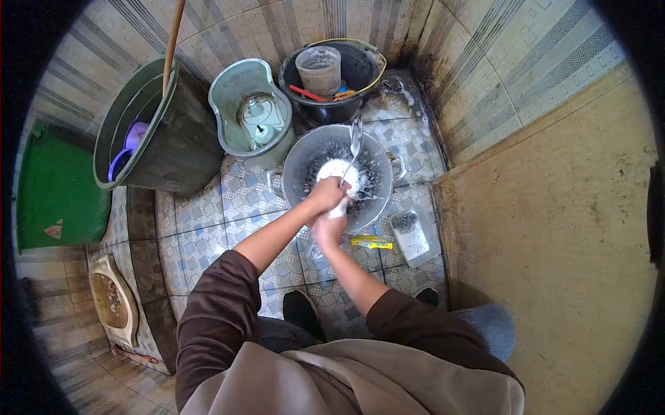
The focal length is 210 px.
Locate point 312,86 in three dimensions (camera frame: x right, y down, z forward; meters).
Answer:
(-0.080, -0.394, 0.568)

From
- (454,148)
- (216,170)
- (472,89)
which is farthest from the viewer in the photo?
(216,170)

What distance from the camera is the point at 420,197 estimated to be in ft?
2.21

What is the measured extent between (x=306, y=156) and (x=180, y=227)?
22.91 inches

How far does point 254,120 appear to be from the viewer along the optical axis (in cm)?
69.9

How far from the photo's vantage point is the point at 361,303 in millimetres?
368

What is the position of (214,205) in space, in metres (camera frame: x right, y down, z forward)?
(-0.451, -0.032, 0.685)

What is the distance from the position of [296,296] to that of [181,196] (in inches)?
24.09

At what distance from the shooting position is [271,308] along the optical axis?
655 millimetres

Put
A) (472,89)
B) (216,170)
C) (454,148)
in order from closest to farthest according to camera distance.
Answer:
(472,89), (454,148), (216,170)

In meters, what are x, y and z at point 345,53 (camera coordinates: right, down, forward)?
(0.023, -0.540, 0.568)

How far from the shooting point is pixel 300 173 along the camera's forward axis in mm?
638

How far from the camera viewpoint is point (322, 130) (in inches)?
24.70

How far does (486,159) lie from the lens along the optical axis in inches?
13.01

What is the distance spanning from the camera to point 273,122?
0.69 metres

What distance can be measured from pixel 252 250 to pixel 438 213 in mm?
542

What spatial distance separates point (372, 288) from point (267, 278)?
429 mm

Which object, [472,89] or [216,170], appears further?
[216,170]

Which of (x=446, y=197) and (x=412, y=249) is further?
(x=412, y=249)

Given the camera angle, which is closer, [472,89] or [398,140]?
[472,89]

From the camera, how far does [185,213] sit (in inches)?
26.85

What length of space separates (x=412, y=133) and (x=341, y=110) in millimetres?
268

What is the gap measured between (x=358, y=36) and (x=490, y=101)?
0.48 meters
